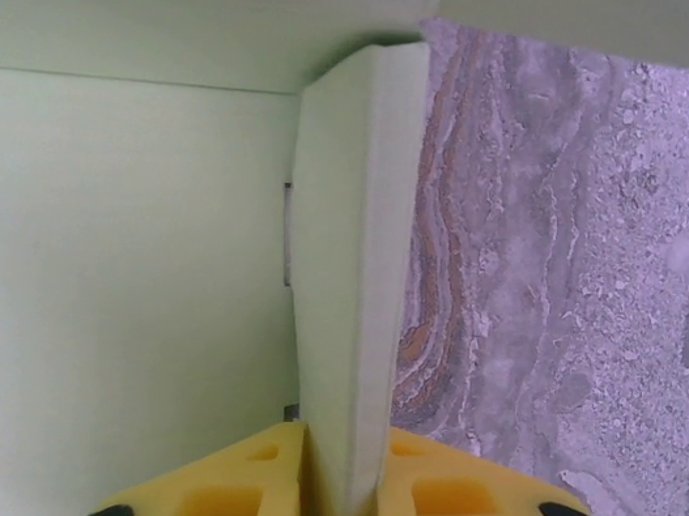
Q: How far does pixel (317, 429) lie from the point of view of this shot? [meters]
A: It's 0.08 m away.
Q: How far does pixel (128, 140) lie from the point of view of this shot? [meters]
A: It's 0.09 m away.
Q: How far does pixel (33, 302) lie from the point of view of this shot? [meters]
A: It's 0.09 m away.
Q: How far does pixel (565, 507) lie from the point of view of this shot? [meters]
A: It's 0.06 m away.
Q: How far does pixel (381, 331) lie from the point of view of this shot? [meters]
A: It's 0.07 m away.
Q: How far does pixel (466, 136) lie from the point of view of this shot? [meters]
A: It's 0.12 m away.
